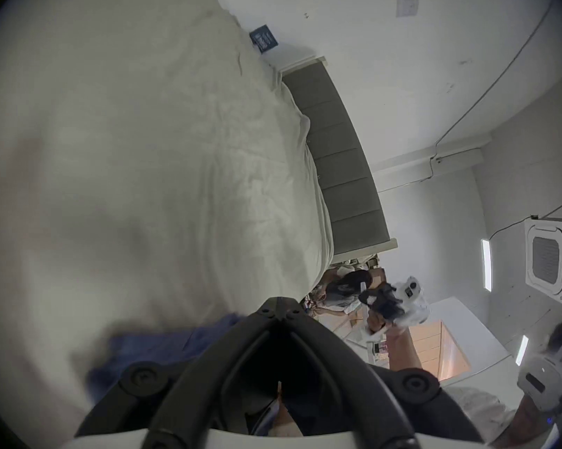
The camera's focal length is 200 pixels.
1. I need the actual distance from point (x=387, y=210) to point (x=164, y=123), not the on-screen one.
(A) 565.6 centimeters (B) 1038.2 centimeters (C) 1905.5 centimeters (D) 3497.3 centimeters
(A) 565.6 centimeters
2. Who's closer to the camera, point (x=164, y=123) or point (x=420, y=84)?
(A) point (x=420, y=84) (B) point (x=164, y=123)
(B) point (x=164, y=123)
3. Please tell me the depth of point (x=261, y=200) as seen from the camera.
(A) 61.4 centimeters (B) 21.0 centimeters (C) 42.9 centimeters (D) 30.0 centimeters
(C) 42.9 centimeters
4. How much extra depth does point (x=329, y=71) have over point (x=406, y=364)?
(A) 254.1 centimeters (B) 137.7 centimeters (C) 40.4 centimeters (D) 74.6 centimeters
(D) 74.6 centimeters
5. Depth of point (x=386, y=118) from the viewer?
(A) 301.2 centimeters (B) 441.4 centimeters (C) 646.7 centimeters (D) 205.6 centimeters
(D) 205.6 centimeters
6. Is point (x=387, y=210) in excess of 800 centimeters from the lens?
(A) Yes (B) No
(B) No
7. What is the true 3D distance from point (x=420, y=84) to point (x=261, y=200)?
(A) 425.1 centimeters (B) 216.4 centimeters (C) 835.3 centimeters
(B) 216.4 centimeters
